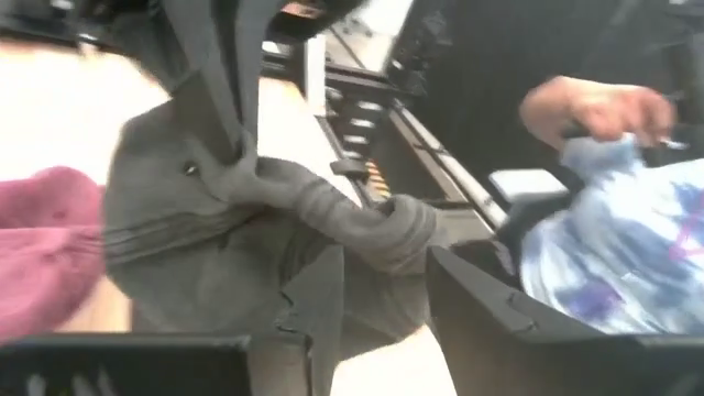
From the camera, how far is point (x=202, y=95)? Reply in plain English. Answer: The camera is separated from point (x=202, y=95) by 137 mm.
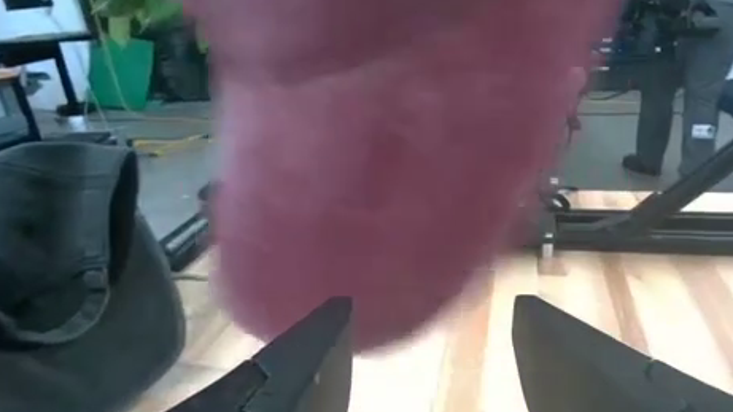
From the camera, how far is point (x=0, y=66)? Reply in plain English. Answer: The camera is separated from point (x=0, y=66) by 3429 mm.
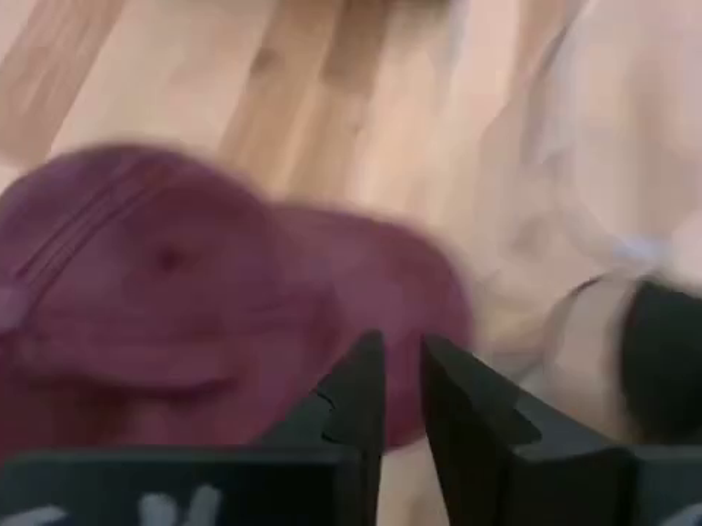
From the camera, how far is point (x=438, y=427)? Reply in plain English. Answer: The camera is separated from point (x=438, y=427) by 88 mm.
